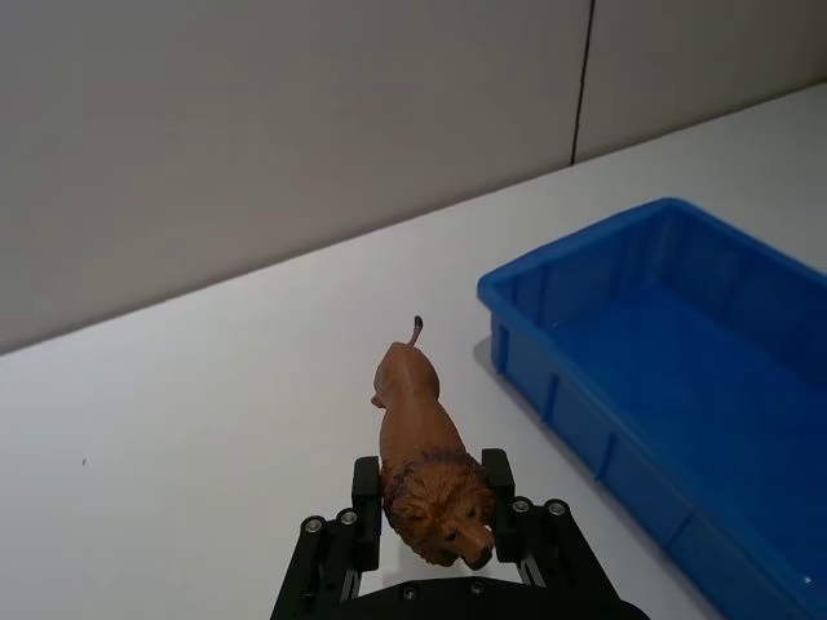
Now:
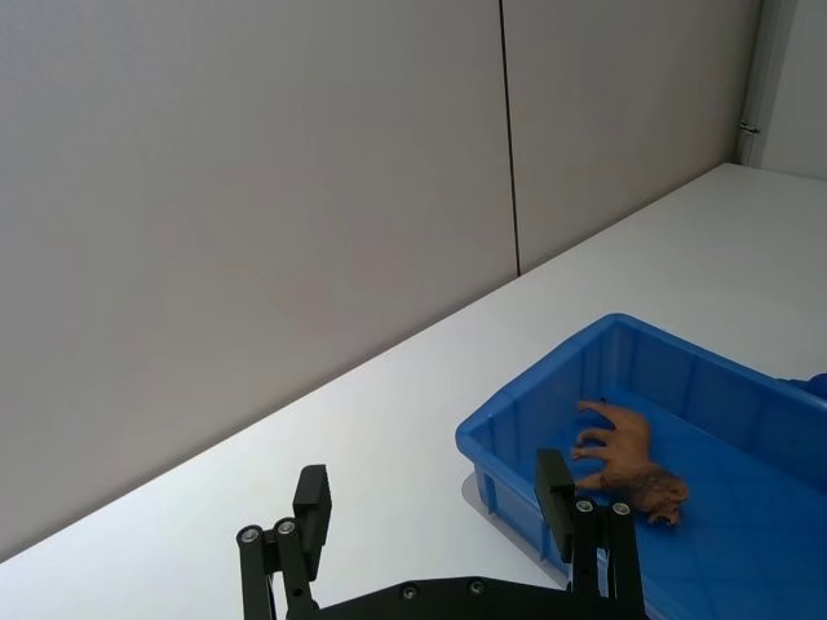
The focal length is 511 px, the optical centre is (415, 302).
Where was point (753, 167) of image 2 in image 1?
out of view
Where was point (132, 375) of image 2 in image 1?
[159, 185]
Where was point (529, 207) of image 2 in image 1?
[597, 88]
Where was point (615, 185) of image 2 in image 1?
[698, 82]
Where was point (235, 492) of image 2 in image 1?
[249, 320]
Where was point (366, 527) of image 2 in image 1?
[372, 369]
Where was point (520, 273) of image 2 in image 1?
[574, 162]
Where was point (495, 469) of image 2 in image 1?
[513, 320]
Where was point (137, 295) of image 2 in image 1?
[170, 97]
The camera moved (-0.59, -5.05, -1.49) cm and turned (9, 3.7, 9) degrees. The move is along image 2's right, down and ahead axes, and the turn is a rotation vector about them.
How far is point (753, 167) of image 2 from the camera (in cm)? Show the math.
Match in image 1: out of view, so can't triangulate
Estimated depth ≈ 71.6 cm
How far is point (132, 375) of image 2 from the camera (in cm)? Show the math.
Match in image 1: (159, 185)
Lens distortion: small
Without the rotation = (159, 185) rotated by (-9, -3.7, -9) degrees = (112, 309)
Shift in y = 309 − 375 = -66 px
Pixels from centre = 309 − 302 = 7 px
Depth = (focal length × move down − pixels from centre × move ahead) ÷ shift = (511 × (-5.05) − 7 × (-1.49)) ÷ (-66) = (-2580.55 − (-10.43)) ÷ (-66) = -2570.12 ÷ (-66) = 38.9 cm
